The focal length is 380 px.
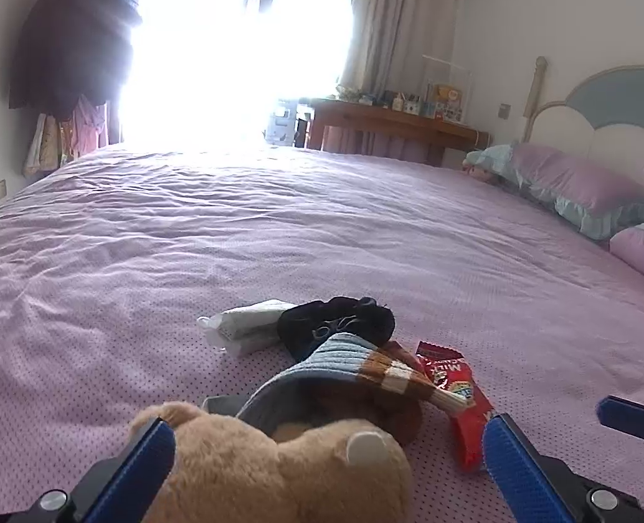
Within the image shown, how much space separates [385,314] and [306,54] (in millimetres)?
2476

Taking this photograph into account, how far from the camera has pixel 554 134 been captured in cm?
156.5

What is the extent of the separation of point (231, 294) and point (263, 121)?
6.497ft

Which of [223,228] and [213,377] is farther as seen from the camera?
[223,228]

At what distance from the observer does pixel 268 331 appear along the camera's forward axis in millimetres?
275

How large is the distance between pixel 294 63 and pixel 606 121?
6.095 ft

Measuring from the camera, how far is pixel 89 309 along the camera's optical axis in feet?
0.929

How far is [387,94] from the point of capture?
7.633 feet

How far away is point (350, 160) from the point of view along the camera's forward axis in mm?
1333

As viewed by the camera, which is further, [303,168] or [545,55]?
[545,55]

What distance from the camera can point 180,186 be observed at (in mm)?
695

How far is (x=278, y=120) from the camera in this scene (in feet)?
6.710

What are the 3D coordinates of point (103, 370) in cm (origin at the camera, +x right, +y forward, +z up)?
(-14.9, 22.2, -6.9)

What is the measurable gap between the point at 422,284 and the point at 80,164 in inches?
36.46

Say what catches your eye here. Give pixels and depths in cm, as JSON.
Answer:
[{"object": "black sock", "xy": [337, 320], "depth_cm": 25.6}, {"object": "tan teddy bear", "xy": [265, 507], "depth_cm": 11.2}, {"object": "wooden desk", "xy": [390, 127], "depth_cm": 206.4}, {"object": "white packet", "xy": [243, 324], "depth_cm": 25.9}]

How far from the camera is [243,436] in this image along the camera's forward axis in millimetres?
138

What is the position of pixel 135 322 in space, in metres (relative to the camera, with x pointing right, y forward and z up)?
(-0.150, 0.279, -0.045)

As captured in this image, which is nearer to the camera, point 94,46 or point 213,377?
point 213,377
